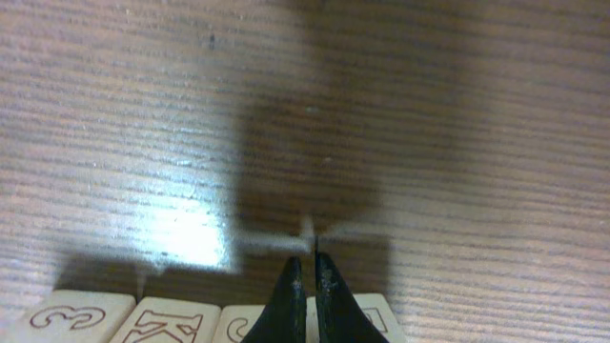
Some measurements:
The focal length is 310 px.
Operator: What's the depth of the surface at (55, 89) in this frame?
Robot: 3.8 inches
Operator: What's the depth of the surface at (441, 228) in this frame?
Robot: 4.4 inches
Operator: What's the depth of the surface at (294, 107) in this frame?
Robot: 4.0 inches
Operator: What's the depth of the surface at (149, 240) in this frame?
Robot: 4.3 inches
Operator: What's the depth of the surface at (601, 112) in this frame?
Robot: 4.3 inches
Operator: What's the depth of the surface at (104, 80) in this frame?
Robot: 3.8 inches
